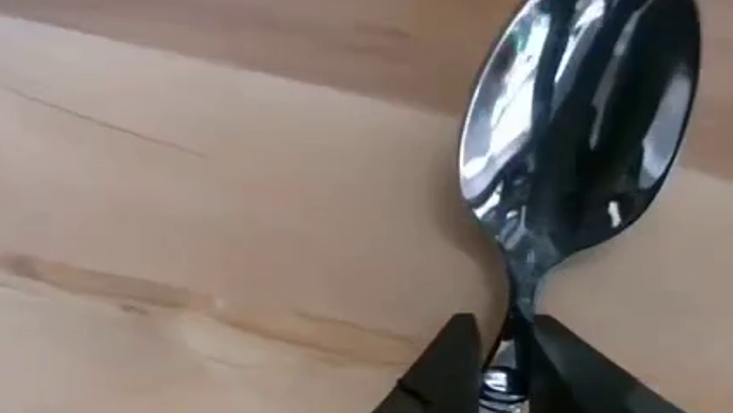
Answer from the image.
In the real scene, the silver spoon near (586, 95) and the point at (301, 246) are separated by 55 millimetres, point to point.
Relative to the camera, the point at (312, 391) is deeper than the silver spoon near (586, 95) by 28 millimetres.
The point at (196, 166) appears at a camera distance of 101 millimetres.
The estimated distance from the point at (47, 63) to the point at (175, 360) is 57 millimetres.
